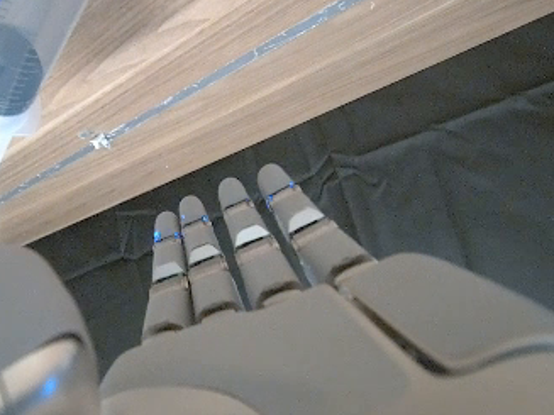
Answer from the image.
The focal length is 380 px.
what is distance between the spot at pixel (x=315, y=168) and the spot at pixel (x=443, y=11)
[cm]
around 23.5 cm
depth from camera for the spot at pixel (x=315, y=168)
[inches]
around 23.7 in
